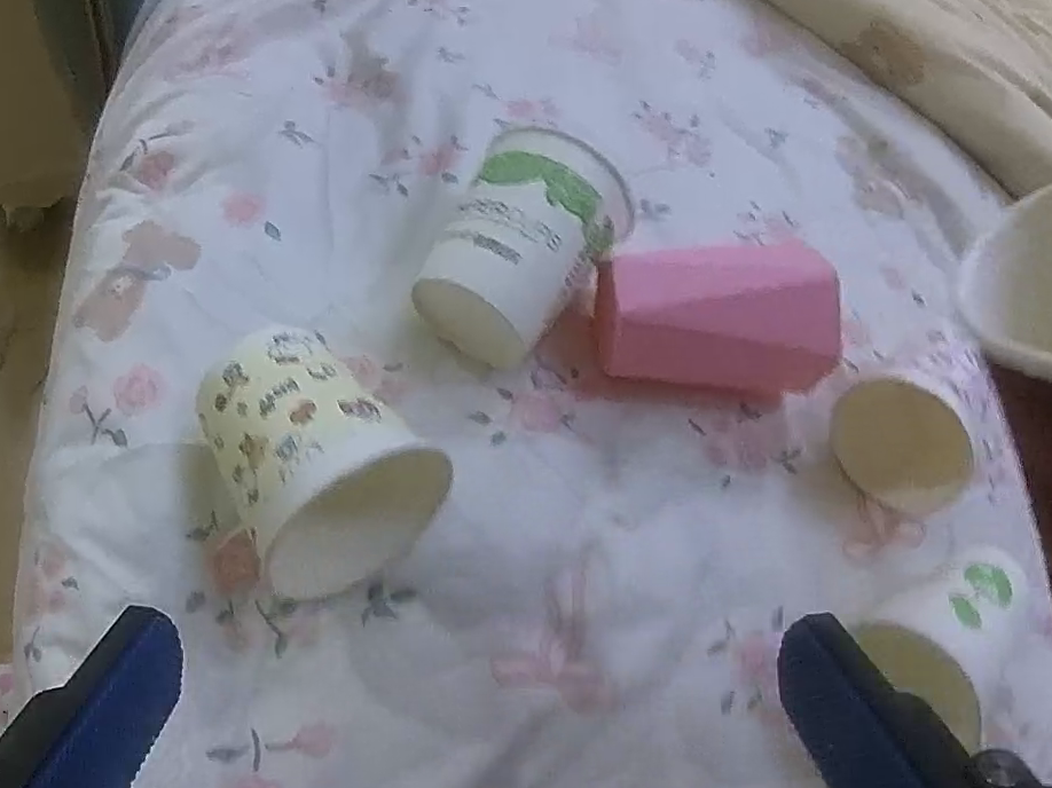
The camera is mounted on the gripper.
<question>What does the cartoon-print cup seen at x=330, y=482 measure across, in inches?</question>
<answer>2</answer>
